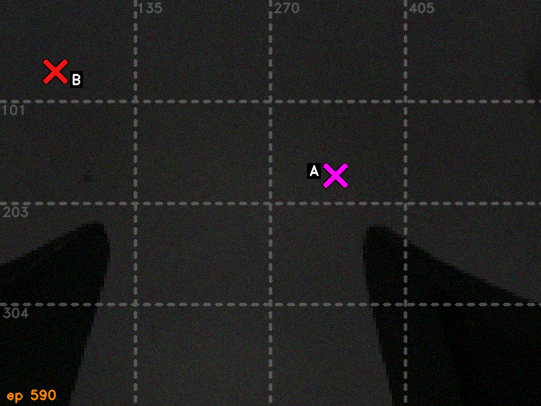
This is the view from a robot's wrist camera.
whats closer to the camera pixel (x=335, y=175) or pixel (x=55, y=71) Pixel (x=55, y=71).
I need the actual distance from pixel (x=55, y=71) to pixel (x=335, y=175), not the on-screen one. 20.8 cm.
